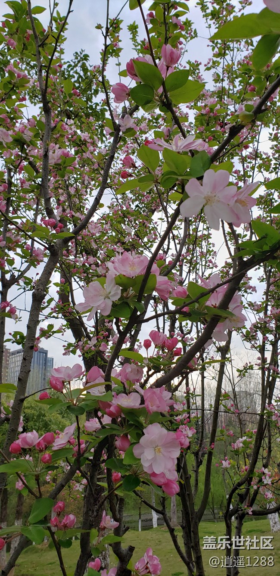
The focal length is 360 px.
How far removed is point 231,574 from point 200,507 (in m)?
0.49

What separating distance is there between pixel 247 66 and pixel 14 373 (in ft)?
41.0

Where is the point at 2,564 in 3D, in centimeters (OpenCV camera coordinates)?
(-105, 211, 277)

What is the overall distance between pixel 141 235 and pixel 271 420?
242 centimetres

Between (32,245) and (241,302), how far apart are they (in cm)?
209

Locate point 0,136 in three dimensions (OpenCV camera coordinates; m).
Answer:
(-0.69, -0.75, 1.80)

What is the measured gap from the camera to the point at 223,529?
980 centimetres

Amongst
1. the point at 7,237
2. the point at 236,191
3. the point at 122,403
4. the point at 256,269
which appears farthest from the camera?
the point at 256,269

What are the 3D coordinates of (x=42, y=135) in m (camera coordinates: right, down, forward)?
(-0.50, -0.78, 1.85)

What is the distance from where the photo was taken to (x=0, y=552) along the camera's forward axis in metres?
2.60

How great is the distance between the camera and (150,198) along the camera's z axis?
3.94m

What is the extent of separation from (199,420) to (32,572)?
6066 millimetres

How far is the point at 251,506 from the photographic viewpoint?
124 inches

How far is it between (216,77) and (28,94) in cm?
237

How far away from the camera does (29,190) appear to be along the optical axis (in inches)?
77.5

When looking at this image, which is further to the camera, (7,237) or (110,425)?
(7,237)

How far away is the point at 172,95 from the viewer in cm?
74

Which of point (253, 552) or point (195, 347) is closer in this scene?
point (195, 347)

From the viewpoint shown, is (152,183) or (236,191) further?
(152,183)

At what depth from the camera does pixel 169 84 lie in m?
0.69

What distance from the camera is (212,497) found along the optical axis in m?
13.1

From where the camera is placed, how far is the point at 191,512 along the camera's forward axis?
2527mm

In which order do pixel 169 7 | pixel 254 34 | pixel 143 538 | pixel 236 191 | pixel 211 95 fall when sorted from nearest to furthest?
pixel 254 34
pixel 236 191
pixel 169 7
pixel 211 95
pixel 143 538
